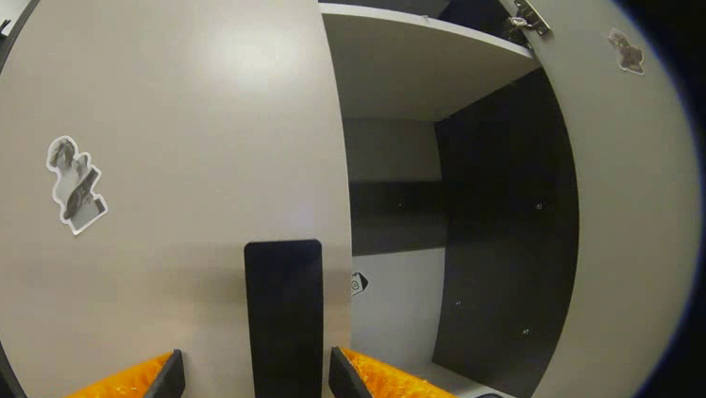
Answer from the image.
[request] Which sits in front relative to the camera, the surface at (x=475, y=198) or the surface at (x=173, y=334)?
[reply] The surface at (x=173, y=334)
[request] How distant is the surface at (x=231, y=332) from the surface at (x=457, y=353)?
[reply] 15.8 in
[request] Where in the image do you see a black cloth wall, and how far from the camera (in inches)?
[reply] Not visible
